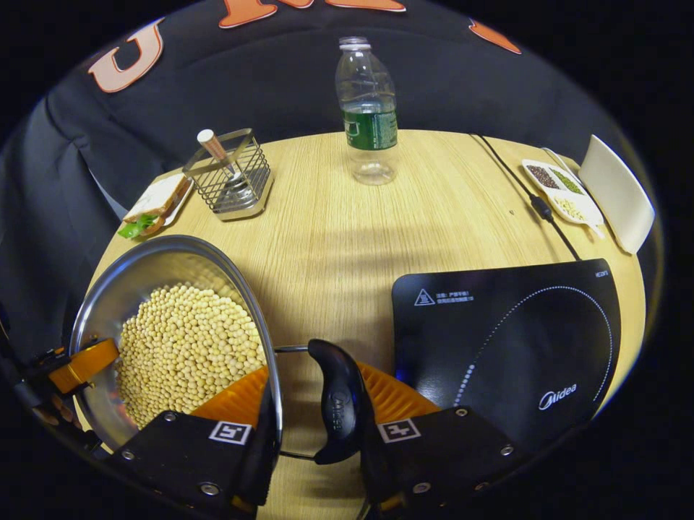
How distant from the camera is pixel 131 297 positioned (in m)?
0.163

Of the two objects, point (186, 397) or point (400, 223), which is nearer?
point (186, 397)

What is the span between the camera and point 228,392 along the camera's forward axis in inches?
3.54

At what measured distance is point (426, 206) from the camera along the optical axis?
26.6 cm

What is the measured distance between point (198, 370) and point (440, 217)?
0.310 metres

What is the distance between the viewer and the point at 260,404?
84 millimetres

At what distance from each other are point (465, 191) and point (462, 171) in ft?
0.188

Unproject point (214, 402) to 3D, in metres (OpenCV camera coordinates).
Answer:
(-0.061, 0.079, 0.077)

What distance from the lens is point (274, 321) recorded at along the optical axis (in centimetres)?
20.0

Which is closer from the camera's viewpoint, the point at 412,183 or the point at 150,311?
the point at 150,311

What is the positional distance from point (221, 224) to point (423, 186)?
282 mm

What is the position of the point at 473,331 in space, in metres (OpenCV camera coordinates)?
(0.110, 0.066, 0.167)

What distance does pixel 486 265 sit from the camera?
21.5 cm

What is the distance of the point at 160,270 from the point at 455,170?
41.3 centimetres

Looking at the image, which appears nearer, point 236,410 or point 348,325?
point 236,410

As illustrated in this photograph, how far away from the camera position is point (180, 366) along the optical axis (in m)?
0.144

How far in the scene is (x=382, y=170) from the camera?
0.910 feet
